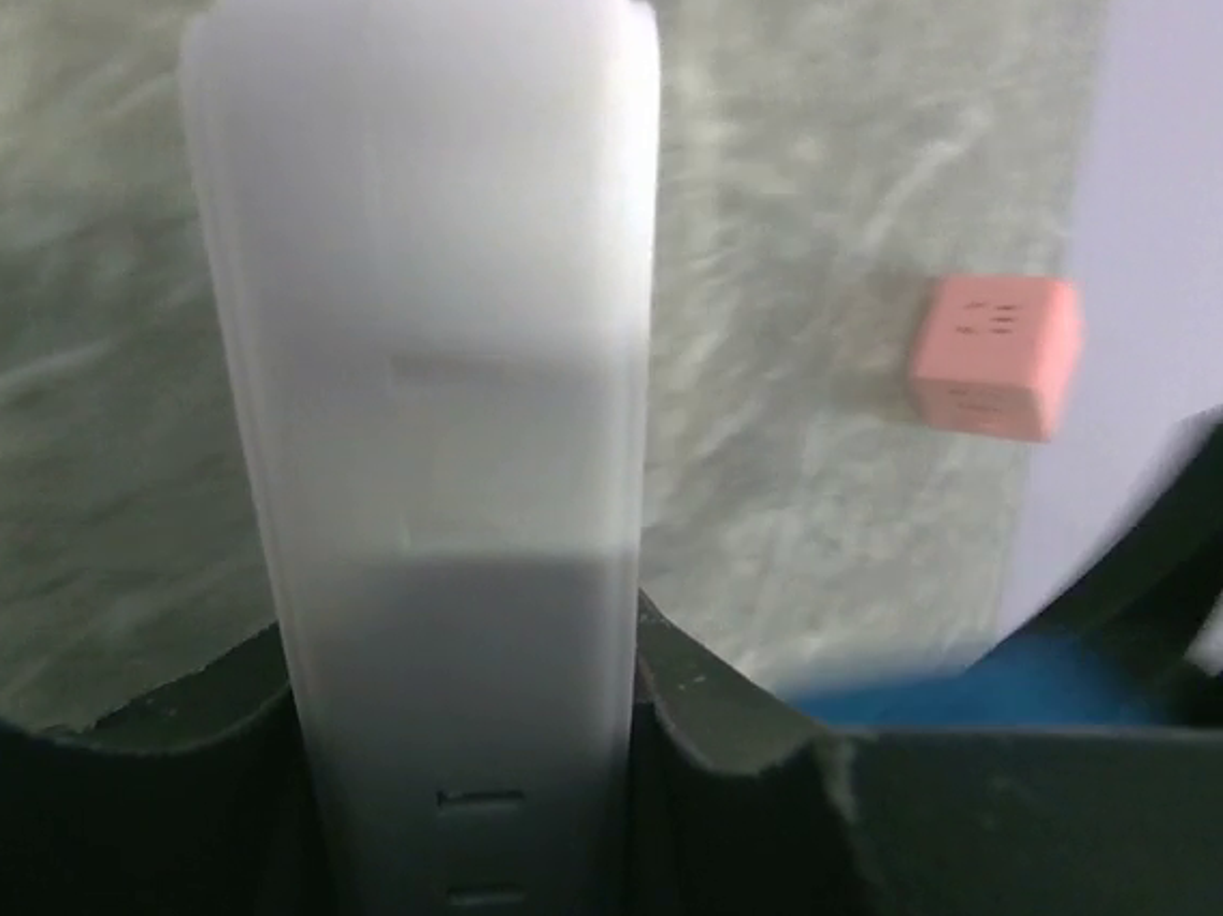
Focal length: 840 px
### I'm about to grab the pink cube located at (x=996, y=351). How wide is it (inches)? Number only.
2.9

